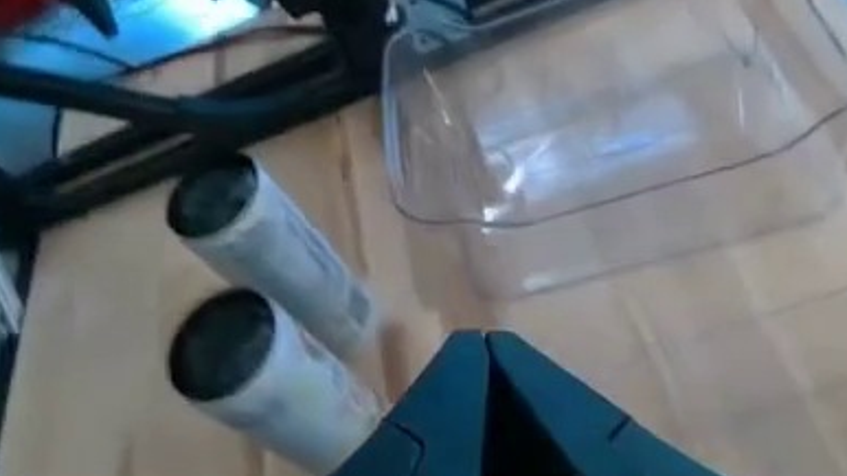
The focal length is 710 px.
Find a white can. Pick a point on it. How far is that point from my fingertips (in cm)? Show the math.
Where the fingertips would meet: pixel (491, 357), depth ≈ 10.9 cm
White can: pixel (262, 378), depth ≈ 30.0 cm
Forward = object depth − fingertip depth = 30.0 − 10.9 = 19.1 cm
Right of the fingertips ≈ -7.8 cm
Down from the fingertips ≈ 4.1 cm
Distance = √(forward² + right² + down²) = √(19.1² + (-7.8)² + 4.1²) = 21.0 cm
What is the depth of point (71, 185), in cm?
67.3
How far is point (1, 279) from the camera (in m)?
0.605
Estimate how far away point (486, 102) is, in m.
0.555
